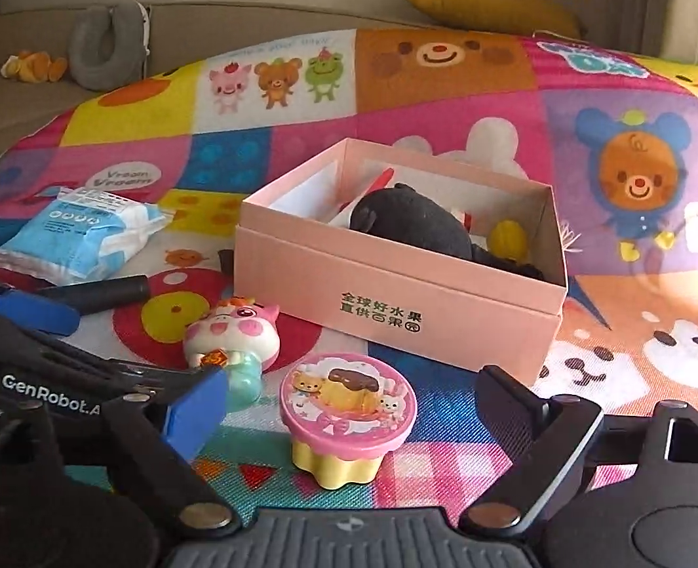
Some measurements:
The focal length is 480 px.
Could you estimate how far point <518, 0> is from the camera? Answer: 34.2 inches, roughly.
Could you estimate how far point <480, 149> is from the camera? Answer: 17.6 inches, roughly.
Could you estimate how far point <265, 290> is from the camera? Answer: 11.9 inches, roughly.
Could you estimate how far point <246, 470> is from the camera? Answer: 7.9 inches, roughly.
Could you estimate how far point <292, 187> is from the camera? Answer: 13.6 inches, roughly.
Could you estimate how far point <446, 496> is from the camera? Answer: 7.9 inches, roughly.
